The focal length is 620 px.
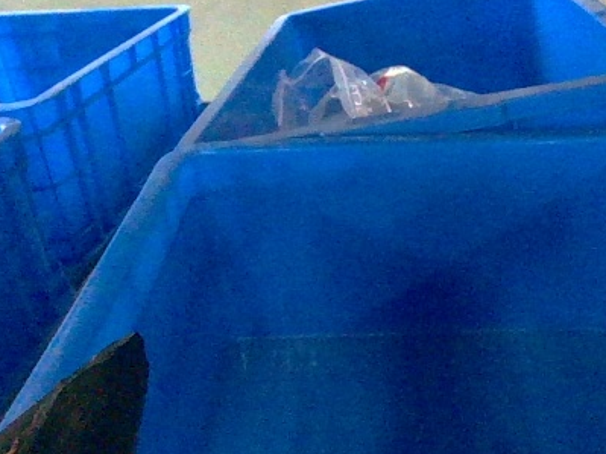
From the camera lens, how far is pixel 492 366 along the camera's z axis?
43.6 centimetres

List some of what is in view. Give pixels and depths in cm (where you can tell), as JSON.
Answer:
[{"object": "clear plastic bag", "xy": [347, 88]}, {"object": "bin floor", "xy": [422, 442], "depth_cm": 39.3}, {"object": "tilted blue crate", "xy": [482, 47]}]

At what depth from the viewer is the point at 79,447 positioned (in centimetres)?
8.3

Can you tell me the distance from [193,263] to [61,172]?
23.5cm

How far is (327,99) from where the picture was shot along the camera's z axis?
66.7cm

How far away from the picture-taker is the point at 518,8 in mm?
770

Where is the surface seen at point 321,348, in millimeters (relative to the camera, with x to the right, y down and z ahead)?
(14, 94, 471)

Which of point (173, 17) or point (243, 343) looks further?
point (173, 17)

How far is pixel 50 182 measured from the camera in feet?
1.826

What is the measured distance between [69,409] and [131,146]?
26.16 inches

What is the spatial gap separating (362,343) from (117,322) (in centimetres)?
22.9

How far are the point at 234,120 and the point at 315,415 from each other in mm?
278

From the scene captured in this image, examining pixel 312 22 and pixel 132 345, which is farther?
pixel 312 22

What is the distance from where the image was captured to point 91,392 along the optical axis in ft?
0.289

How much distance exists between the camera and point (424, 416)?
410 mm

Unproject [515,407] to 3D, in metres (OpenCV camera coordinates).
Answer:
(0.145, 0.123, 0.405)

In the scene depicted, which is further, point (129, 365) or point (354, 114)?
point (354, 114)

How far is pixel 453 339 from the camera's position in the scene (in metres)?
0.462
